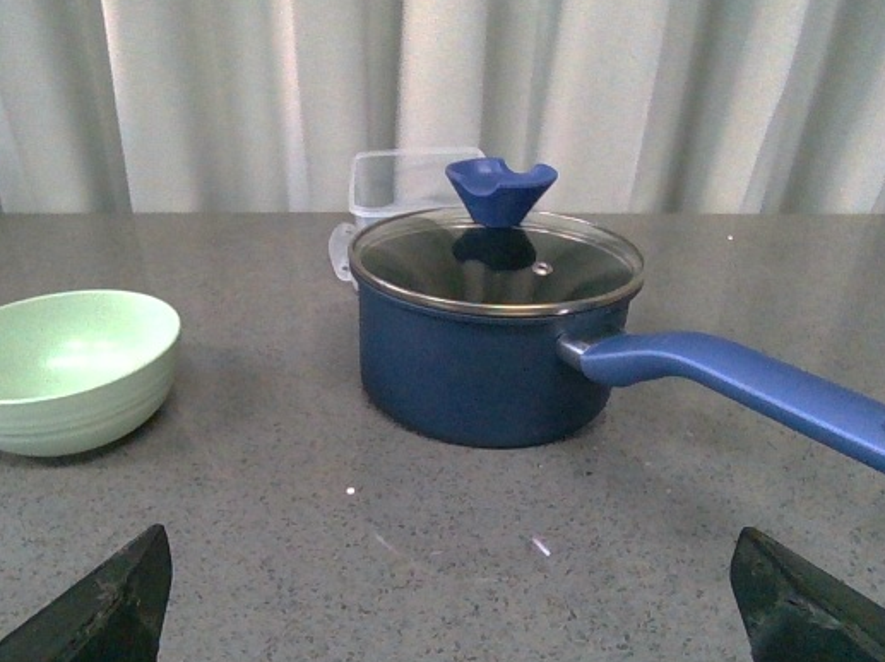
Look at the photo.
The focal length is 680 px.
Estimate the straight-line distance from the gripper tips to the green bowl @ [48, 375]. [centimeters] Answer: Approximately 39.6 cm.
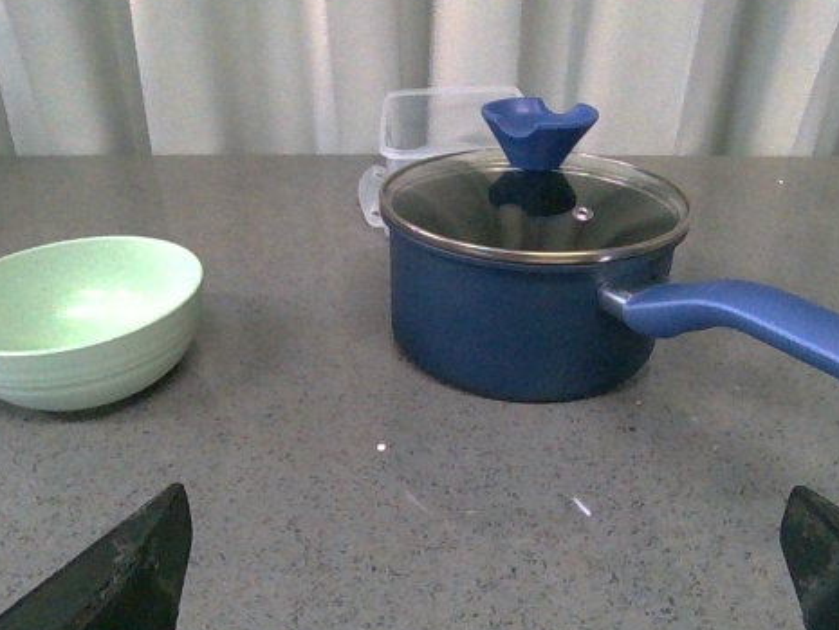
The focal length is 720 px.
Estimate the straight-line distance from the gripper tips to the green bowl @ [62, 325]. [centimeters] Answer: Approximately 39.7 cm.
